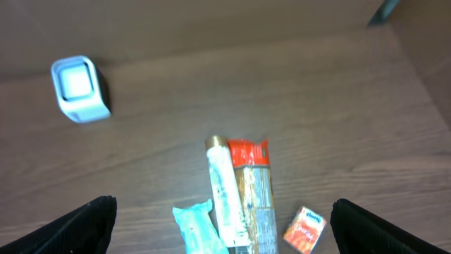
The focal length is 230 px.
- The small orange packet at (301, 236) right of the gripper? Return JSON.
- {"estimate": true}
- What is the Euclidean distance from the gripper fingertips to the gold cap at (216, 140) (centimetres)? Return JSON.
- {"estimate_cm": 38.0}
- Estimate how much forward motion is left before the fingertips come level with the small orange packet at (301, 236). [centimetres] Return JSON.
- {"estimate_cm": 22.8}
